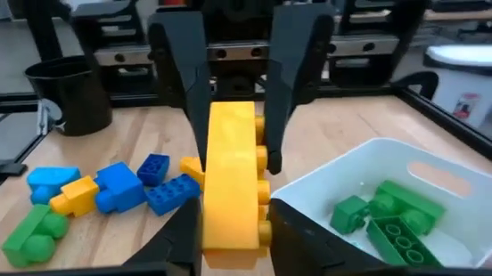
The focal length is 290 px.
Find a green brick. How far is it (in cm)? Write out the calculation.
Location: (29, 245)
Edges: (19, 224), (52, 252)
Size in the image = √((52 − 19)² + (252 − 224)²) = 43 px
Actual size ≈ 4.7 cm
Distance from the camera = focal length × actual size ÷ size in the image = 290 × 4.7 ÷ 43 = 31.7 cm
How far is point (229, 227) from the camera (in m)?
0.095
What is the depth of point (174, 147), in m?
0.487
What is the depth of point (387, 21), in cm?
15.6
